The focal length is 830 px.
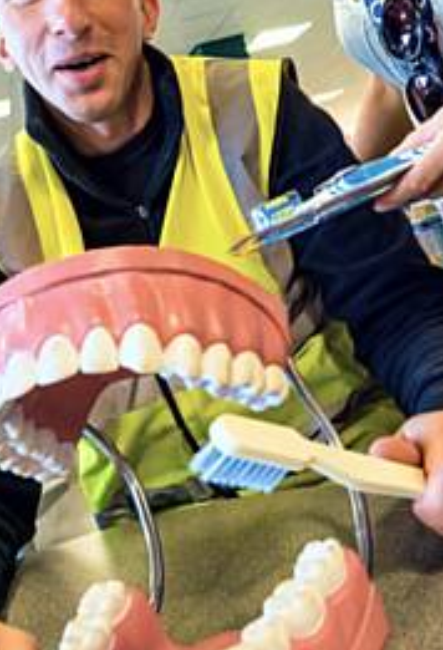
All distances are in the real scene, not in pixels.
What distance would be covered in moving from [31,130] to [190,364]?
0.50 meters

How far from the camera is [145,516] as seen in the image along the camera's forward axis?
64cm

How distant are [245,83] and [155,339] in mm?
530

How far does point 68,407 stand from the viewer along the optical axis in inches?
24.6

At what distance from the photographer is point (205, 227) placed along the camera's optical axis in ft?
2.86

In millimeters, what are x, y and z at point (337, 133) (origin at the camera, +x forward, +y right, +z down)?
(923, 134, -222)

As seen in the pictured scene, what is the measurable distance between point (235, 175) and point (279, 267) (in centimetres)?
11

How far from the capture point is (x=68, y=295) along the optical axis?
471mm

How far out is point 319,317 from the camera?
36.8 inches

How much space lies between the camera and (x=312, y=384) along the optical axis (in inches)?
35.7

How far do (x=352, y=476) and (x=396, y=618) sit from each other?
4.2 inches

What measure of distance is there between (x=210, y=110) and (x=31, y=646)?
558mm

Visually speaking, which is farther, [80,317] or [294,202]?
[294,202]

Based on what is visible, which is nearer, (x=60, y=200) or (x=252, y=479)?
(x=252, y=479)

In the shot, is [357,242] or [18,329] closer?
[18,329]

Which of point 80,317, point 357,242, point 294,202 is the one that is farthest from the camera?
point 357,242

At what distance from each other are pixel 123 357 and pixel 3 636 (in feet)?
0.79

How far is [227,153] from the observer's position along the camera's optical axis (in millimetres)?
883

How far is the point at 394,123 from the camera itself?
114 cm

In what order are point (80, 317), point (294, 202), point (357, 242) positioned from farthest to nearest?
point (357, 242) > point (294, 202) > point (80, 317)

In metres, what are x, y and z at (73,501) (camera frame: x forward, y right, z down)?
(2.82, -0.47, 0.55)

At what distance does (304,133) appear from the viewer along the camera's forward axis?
893 mm

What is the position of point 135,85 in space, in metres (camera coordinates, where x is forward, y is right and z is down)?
(0.95, -0.10, -0.28)
